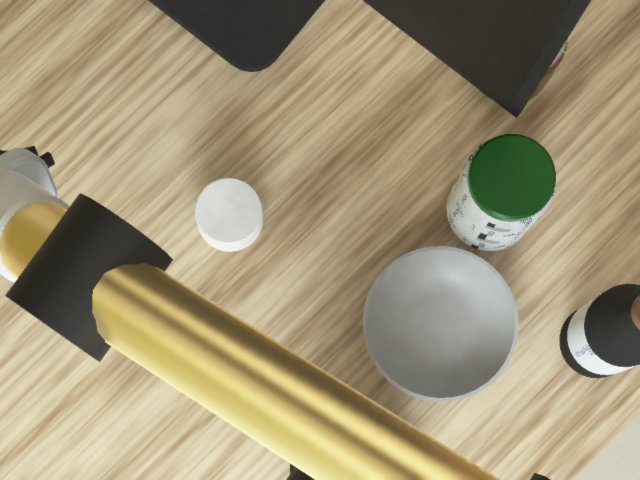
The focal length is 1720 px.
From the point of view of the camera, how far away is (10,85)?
1.419 metres

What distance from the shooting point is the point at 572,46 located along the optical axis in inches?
56.51

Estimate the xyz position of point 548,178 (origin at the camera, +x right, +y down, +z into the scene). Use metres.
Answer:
(0.168, -0.045, 1.264)

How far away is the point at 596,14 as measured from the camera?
4.725ft

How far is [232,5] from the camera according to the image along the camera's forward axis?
4.670ft

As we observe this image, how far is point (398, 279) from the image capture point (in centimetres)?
138.7

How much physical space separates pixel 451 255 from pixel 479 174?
0.133m

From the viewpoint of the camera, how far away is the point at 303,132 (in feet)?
4.655

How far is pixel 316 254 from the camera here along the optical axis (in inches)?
55.26

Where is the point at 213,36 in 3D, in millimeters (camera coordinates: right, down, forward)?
(-88, -168, 1419)

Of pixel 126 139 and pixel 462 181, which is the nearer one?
pixel 462 181

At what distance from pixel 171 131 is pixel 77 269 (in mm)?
391

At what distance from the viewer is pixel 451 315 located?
4.575 feet

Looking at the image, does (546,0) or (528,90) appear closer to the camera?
(546,0)

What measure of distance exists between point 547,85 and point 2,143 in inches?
17.87

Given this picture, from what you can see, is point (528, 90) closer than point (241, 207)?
Yes

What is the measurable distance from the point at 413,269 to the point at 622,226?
17.9 cm
